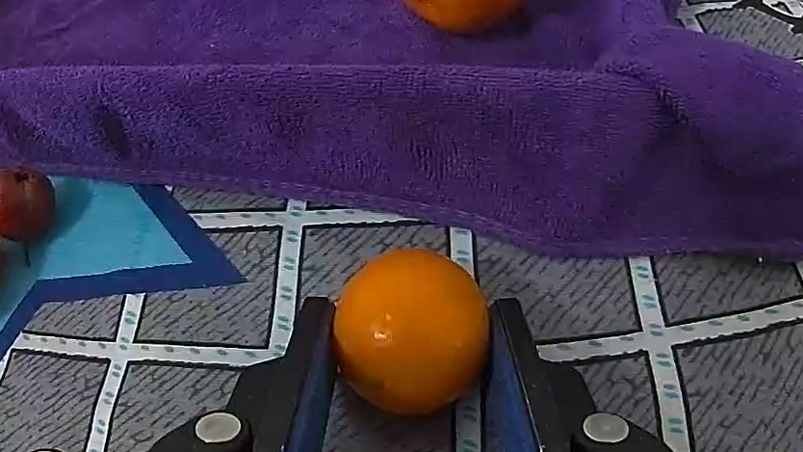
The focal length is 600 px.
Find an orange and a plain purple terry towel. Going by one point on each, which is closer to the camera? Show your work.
Orange: at (412, 324), depth ≈ 10.1 cm
Plain purple terry towel: at (246, 45), depth ≈ 19.7 cm
Compare the depths: 10.1 < 19.7
Answer: orange
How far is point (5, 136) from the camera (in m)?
0.162
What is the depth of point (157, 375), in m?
0.125
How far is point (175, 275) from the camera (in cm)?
14.4
